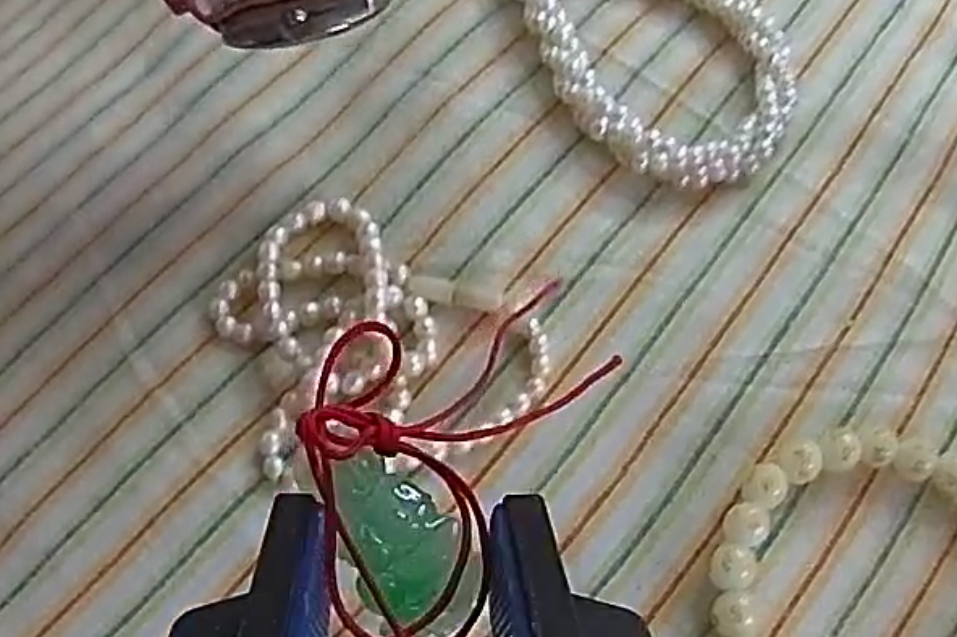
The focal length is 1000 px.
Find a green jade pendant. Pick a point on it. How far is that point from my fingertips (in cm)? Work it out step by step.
Where the fingertips would meet: at (416, 543), depth ≈ 12.9 cm
Green jade pendant: at (396, 524), depth ≈ 12.2 cm
Forward = object depth - fingertip depth = 12.2 - 12.9 = -0.7 cm
Right of the fingertips ≈ -0.2 cm
Down from the fingertips ≈ -0.5 cm
Distance = √(forward² + right² + down²) = √((-0.7)² + (-0.2)² + (-0.5)²) = 0.9 cm
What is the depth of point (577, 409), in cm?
17.0
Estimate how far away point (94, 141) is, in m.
0.215
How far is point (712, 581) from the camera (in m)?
0.153
